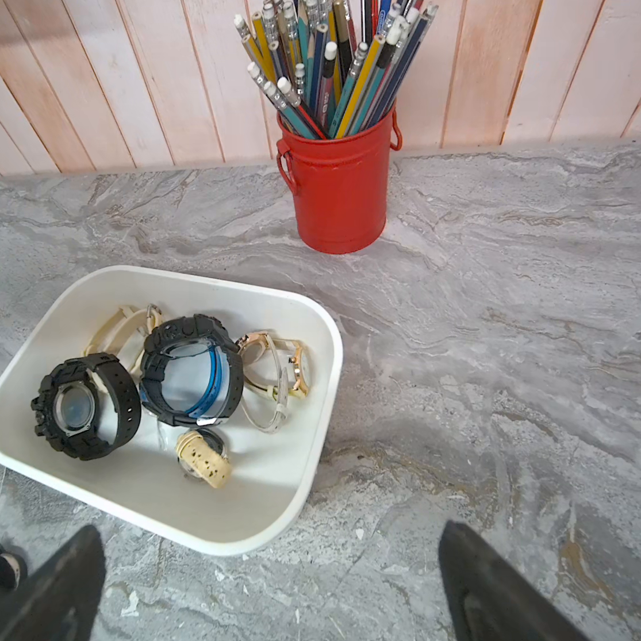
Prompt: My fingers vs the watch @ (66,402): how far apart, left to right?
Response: left 16.3 centimetres

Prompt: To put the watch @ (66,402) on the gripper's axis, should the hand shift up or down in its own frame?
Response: down

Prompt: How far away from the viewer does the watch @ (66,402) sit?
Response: around 29.7 centimetres

